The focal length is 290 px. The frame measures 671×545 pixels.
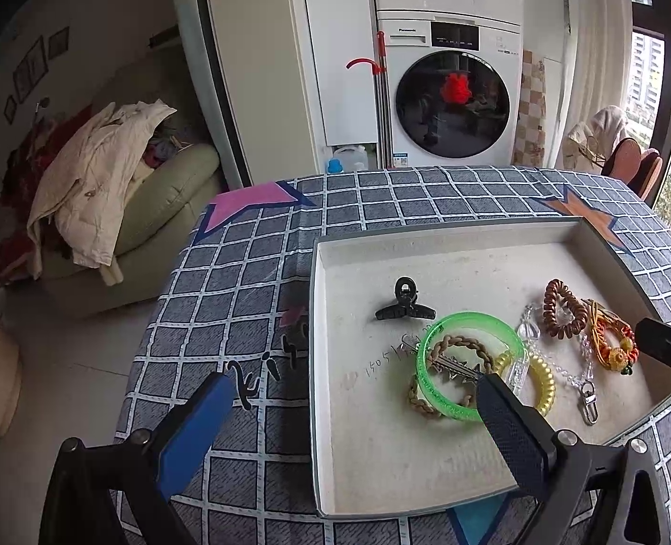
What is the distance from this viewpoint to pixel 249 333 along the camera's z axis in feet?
0.765

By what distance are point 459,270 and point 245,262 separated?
21.5 cm

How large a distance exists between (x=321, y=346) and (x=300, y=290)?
7.3 centimetres

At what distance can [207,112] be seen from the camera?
33.65 inches

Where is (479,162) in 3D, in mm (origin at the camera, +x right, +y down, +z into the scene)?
(650, -515, 1158)

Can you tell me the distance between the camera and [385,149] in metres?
1.080

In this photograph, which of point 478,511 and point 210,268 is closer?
point 478,511

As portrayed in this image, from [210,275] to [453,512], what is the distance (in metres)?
0.304

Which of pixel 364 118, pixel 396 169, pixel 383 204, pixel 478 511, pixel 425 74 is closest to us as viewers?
pixel 478 511

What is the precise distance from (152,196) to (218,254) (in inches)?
23.82

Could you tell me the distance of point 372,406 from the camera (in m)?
0.172

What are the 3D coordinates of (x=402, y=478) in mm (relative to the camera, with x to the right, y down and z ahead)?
(37, 119, 136)

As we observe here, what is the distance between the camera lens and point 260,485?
0.471ft

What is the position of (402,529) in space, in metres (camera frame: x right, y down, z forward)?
(0.035, 0.144, 0.114)

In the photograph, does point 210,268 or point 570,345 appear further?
point 210,268

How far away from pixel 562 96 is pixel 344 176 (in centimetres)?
144.7

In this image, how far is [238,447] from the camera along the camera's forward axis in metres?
0.164

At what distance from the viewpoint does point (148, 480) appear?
0.152 feet

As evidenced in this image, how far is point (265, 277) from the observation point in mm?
279

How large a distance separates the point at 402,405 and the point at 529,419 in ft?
0.374

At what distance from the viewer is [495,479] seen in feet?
0.399

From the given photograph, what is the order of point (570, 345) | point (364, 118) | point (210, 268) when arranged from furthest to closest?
1. point (364, 118)
2. point (210, 268)
3. point (570, 345)
